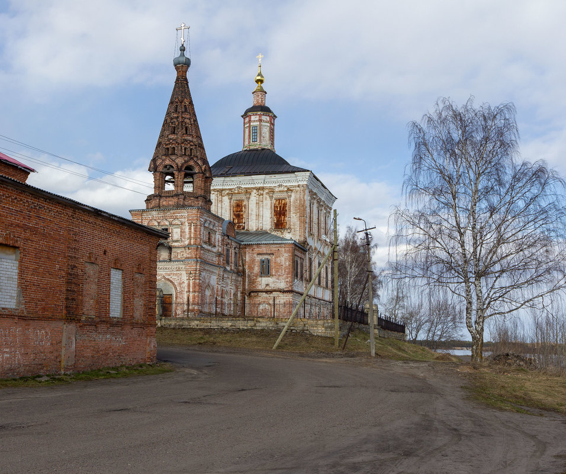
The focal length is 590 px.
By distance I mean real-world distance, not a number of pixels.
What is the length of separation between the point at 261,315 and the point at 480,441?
3511 centimetres

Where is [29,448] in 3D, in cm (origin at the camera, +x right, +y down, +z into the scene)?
(-266, 222, 623)

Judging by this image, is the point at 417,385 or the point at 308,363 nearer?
the point at 417,385

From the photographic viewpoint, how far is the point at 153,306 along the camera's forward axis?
59.3 feet

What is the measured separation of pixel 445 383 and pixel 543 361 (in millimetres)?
8629

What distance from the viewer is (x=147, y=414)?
343 inches

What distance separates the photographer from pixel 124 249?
1662 centimetres

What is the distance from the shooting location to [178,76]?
37.9 metres

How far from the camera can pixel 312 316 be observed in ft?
151

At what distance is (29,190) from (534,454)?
1104cm

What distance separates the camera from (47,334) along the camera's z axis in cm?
1352

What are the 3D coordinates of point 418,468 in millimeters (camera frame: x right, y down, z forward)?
(1318, 2261, 5785)

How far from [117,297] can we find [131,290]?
66 centimetres

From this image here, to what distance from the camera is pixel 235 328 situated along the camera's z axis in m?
32.3

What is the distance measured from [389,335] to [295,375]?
109ft

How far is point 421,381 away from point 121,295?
847 cm

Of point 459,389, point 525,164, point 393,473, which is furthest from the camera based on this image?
point 525,164

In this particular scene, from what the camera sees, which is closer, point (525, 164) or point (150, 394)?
point (150, 394)

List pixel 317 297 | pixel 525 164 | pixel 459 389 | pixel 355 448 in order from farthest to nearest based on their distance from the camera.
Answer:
pixel 317 297, pixel 525 164, pixel 459 389, pixel 355 448

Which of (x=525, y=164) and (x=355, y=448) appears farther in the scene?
(x=525, y=164)

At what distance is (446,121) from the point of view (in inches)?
859

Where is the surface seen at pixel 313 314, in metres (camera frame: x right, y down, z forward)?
(2.37, 6.03, 46.19)

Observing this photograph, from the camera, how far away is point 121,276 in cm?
1658
